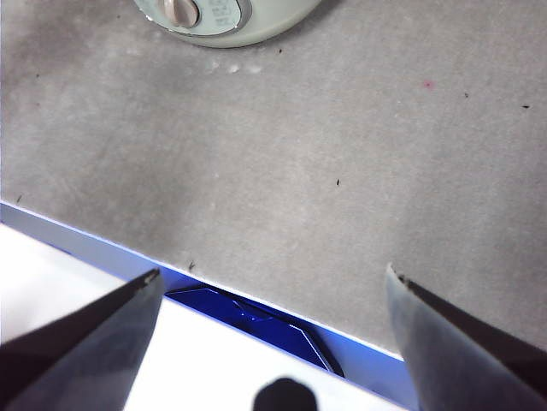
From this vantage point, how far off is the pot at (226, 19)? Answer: 0.357 meters
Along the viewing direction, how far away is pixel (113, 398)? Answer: 0.097 meters
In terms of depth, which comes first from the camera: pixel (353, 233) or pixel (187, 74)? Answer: pixel (353, 233)
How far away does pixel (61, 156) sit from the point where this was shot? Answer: 0.428 meters
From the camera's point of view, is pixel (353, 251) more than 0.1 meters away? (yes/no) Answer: yes
